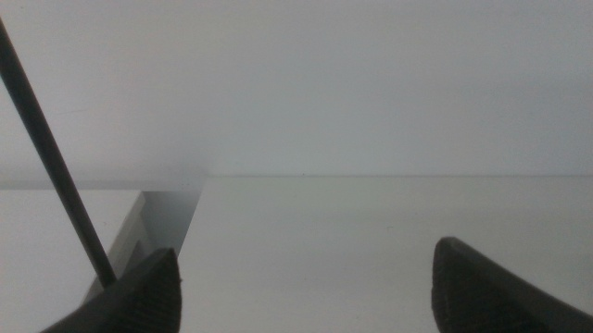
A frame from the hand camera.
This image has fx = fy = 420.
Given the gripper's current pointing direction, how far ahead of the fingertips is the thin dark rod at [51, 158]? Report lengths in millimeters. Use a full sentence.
Depth-wise, along the approach, the thin dark rod at [51, 158] lies in front of the fingers by 209 mm.
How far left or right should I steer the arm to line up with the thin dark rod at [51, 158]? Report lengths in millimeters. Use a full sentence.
To line the gripper up with the thin dark rod at [51, 158], it needs to move 194 mm to the left.
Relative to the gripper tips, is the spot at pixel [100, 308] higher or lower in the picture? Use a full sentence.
In the picture, the spot at pixel [100, 308] appears lower than the gripper tips.
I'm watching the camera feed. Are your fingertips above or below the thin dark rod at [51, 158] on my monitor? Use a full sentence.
The fingertips appear below the thin dark rod at [51, 158] in the photo.
